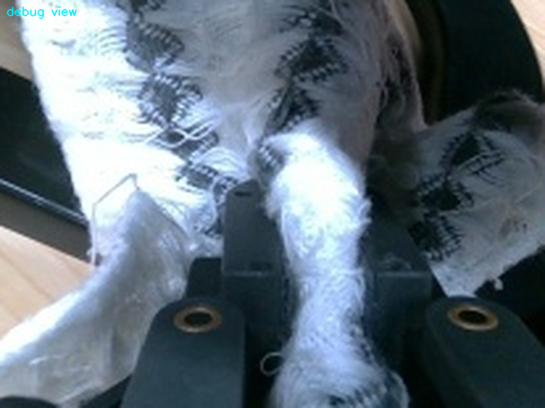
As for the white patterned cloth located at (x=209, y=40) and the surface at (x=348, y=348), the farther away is the white patterned cloth located at (x=209, y=40).
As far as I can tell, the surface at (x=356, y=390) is 70 mm from the camera.
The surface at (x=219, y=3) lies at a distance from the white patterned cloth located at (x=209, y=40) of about 7 mm.
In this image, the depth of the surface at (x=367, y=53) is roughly 97 mm.
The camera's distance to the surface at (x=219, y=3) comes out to 97 mm.
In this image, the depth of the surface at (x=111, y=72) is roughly 95 mm.
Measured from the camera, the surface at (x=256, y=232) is 83 mm away.
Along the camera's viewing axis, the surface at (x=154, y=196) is 93 mm out.
